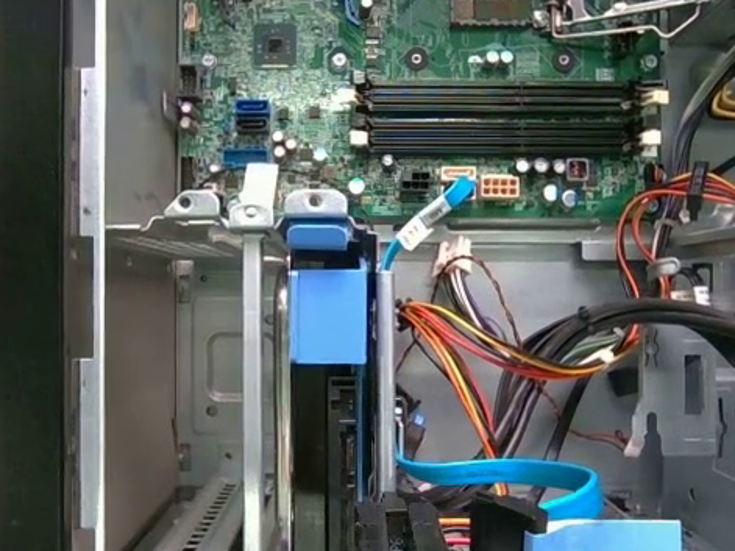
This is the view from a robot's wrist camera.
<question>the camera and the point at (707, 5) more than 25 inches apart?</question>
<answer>No</answer>
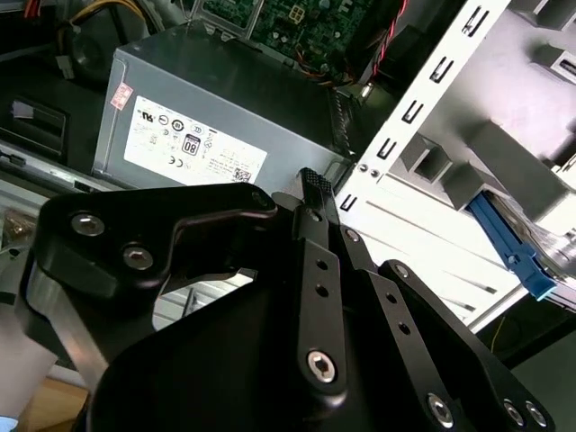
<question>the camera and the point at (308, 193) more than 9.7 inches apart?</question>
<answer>No</answer>
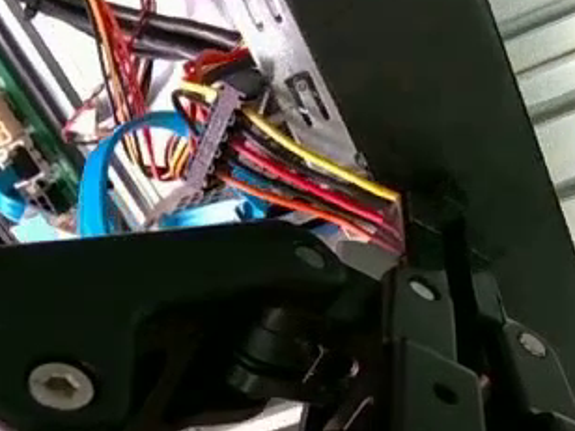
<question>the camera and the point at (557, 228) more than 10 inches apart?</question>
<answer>No</answer>
